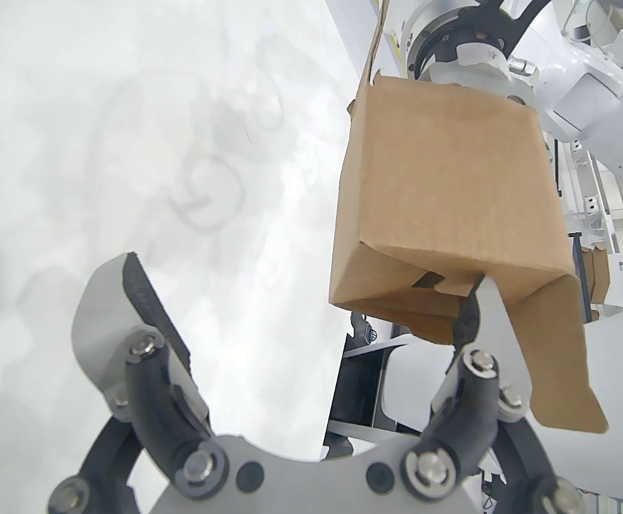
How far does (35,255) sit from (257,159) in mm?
219

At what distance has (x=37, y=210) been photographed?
175mm

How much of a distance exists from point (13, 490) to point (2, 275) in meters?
0.116

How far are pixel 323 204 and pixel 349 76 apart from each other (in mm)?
285

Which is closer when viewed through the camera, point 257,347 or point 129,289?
point 129,289

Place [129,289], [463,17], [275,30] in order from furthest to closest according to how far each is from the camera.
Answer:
[275,30]
[463,17]
[129,289]

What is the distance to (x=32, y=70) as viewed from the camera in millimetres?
177

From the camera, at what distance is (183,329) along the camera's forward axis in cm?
24.6

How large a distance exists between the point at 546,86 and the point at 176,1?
40.0 cm

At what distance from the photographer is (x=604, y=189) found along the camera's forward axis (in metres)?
4.084

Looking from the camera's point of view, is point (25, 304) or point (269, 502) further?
point (25, 304)

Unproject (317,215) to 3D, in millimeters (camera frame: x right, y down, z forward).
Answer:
(9, -58, 431)

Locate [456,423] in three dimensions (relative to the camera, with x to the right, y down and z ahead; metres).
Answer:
(0.034, 0.039, 0.068)

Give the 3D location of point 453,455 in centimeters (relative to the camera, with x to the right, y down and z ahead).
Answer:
(2.9, 4.1, 6.0)

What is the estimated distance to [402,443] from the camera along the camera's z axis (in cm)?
6.1

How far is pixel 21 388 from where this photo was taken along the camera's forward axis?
0.159m

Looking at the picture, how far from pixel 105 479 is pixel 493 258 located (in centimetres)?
12.5

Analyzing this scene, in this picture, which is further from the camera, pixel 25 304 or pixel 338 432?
pixel 338 432

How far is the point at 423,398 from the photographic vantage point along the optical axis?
0.518 metres

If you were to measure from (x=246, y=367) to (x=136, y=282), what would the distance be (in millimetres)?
223

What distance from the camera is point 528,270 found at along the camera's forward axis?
10.3cm

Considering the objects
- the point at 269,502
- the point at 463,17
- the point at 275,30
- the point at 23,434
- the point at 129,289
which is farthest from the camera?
the point at 275,30

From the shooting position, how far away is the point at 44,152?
0.180 m
